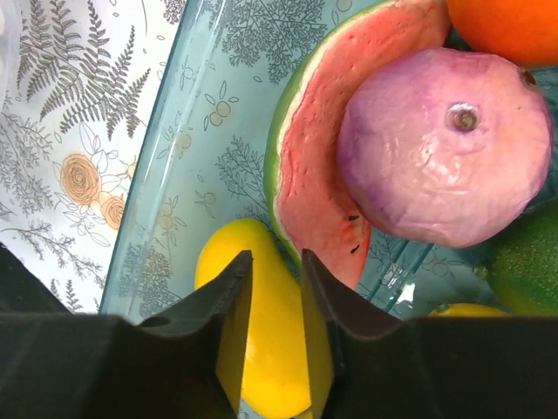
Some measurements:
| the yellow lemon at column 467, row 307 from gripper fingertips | 3.7 in |
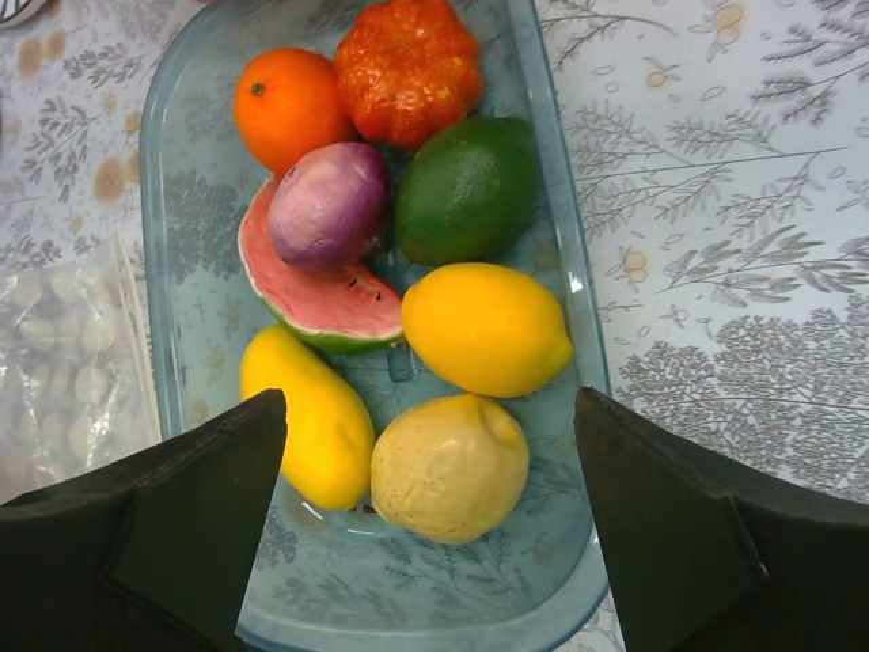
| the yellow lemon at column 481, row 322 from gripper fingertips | 4.0 in |
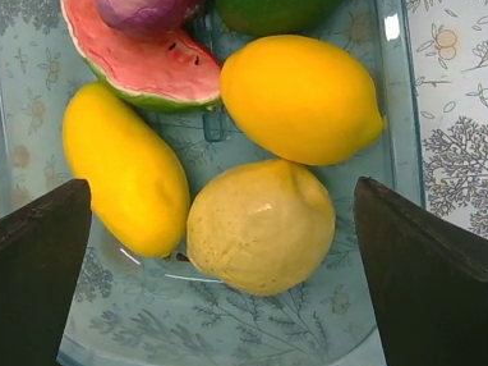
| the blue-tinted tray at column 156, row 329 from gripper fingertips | 10.0 in |
